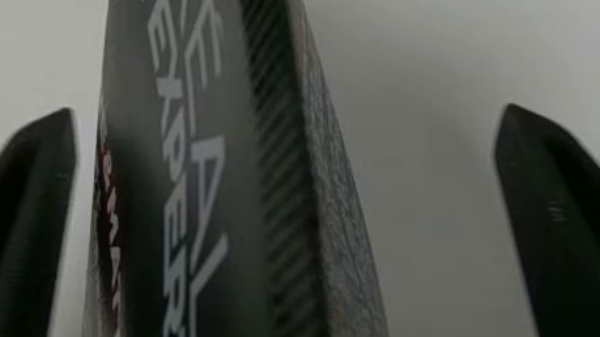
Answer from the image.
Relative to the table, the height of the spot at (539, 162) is 0.07 m.
